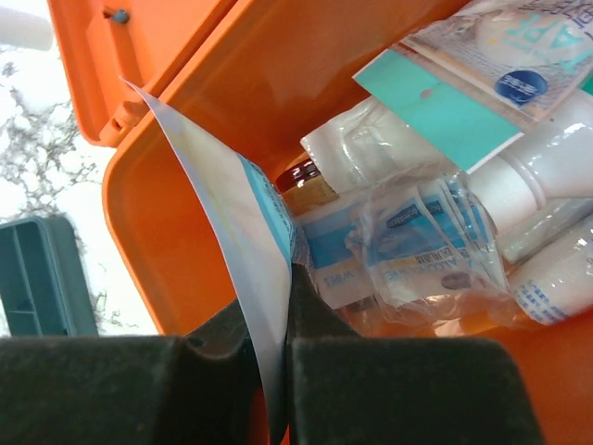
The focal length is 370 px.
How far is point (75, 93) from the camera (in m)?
0.15
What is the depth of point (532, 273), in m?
0.15
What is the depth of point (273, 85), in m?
0.14
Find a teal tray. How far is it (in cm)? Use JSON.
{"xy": [44, 291], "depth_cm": 42.6}
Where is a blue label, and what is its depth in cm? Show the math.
Pixel: (522, 85)
Edge pixels: (504, 95), (539, 75)
Apparent size = √((539 − 504)² + (95 − 75)²) = 40 px
Actual size ≈ 1.2 cm
Distance from the camera = focal length × actual size ÷ apparent size = 370 × 1.2 ÷ 40 = 11.1 cm
